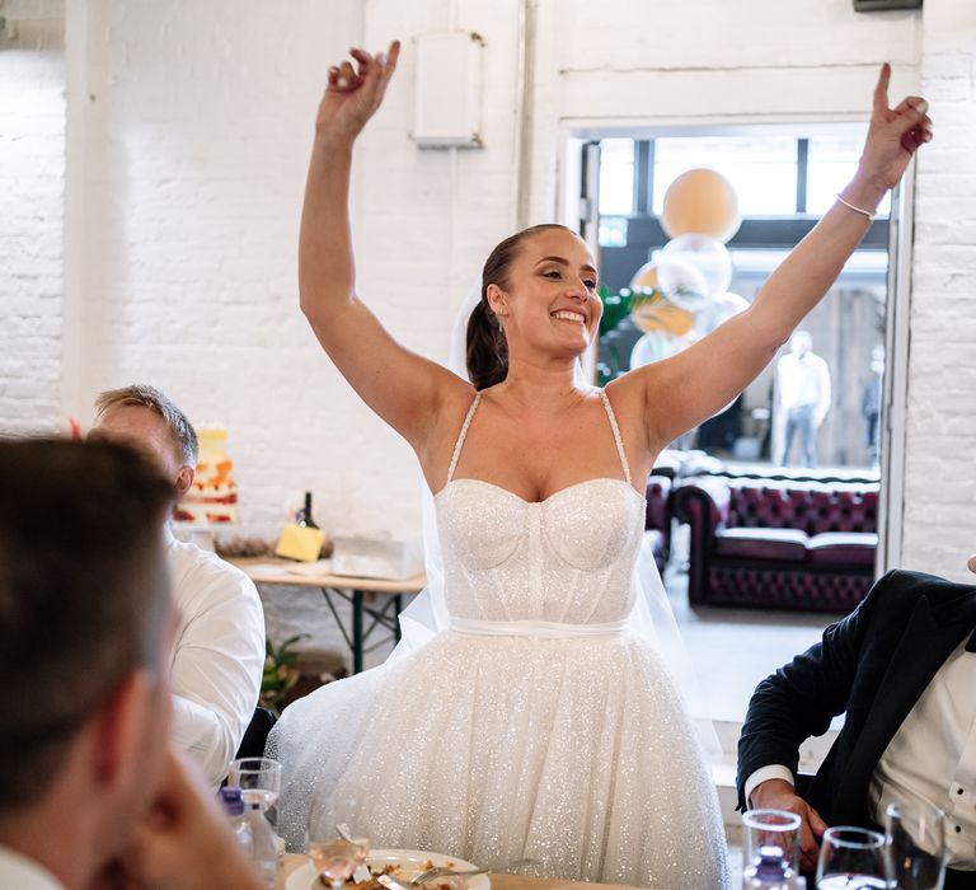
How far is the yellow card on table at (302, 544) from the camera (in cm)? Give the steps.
Edges: (278, 537), (322, 548)
Real span ≈ 17.9 cm
Span in the image = √((322 − 278)² + (548 − 537)²) = 45 px
Focal length ≈ 1210 px
Distance = focal length × real span ÷ span in the image = 1210 × 17.9 ÷ 45 = 481.3 cm
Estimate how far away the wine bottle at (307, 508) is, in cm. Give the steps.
Edges: (306, 491), (314, 529)
Real span ≈ 16.0 cm
Span in the image = √((314 − 306)² + (529 − 491)²) = 39 px
Distance = focal length × real span ÷ span in the image = 1210 × 16.0 ÷ 39 = 496.4 cm
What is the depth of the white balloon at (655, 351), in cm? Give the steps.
Edges: (630, 356), (686, 337)
Real span ≈ 41.1 cm
Span in the image = √((686 − 630)² + (356 − 337)²) = 59 px
Distance = focal length × real span ÷ span in the image = 1210 × 41.1 ÷ 59 = 842.9 cm
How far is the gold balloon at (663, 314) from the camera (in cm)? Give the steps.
Edges: (632, 314), (694, 319)
Real span ≈ 38.0 cm
Span in the image = √((694 − 632)² + (319 − 314)²) = 62 px
Distance = focal length × real span ÷ span in the image = 1210 × 38.0 ÷ 62 = 741.6 cm
